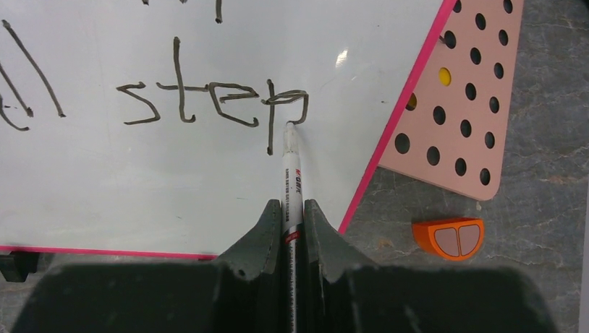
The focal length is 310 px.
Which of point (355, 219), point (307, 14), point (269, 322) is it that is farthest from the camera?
point (355, 219)

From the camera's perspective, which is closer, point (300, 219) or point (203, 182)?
point (300, 219)

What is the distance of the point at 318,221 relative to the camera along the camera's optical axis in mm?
106

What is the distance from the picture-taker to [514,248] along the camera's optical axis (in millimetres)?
355

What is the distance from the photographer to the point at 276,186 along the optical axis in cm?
22.1

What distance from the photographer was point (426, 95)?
309 millimetres

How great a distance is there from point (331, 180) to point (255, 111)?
0.074m

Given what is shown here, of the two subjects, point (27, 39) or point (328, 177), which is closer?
point (27, 39)

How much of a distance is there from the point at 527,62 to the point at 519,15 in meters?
0.059

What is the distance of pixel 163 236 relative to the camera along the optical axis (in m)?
0.255

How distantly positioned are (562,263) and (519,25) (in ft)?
0.964

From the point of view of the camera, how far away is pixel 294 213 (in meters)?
0.116

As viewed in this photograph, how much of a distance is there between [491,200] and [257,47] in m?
0.332

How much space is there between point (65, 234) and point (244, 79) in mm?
202

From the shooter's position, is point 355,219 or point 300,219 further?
point 355,219

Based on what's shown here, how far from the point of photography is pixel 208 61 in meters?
0.161

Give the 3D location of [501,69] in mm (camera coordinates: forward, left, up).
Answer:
(365, -245, 115)

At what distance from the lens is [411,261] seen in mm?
334

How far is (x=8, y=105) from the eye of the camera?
0.174m

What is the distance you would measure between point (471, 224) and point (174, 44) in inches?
12.29

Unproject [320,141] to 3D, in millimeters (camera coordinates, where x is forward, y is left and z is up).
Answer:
(196, -16, 15)

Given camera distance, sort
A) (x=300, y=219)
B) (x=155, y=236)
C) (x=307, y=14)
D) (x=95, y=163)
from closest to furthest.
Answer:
(x=300, y=219), (x=307, y=14), (x=95, y=163), (x=155, y=236)

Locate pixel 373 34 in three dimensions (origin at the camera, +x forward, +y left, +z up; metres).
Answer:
(0.153, -0.039, 0.065)
